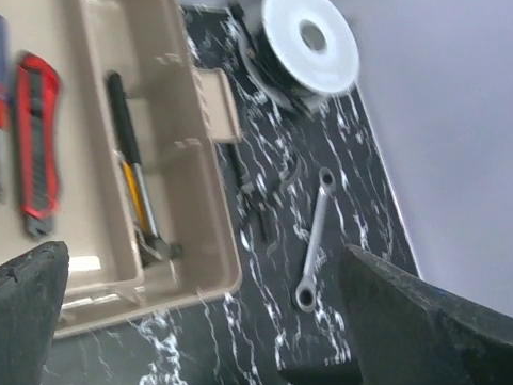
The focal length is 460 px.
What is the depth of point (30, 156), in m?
0.367
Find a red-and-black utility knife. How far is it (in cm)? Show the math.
Pixel: (35, 74)
Opposite edges: (35, 237), (37, 56)
Span in the image = sqrt((37 - 35)^2 + (237 - 56)^2) = 181 px
Real span ≈ 15.4 cm
Depth = focal length * real span / span in the image = 460 * 15.4 / 181 = 39.1 cm
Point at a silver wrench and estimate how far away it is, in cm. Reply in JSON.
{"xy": [305, 292], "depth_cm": 65.7}
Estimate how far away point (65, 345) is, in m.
0.476
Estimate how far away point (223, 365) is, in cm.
56.3
